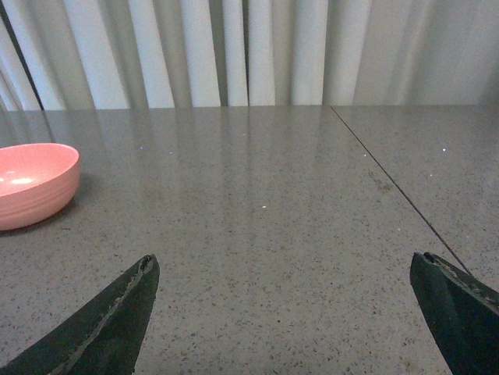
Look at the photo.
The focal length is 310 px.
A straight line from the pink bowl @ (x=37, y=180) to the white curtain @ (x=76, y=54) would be 44.0 centimeters long.
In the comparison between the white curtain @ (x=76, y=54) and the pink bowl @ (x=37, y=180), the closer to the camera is the pink bowl.
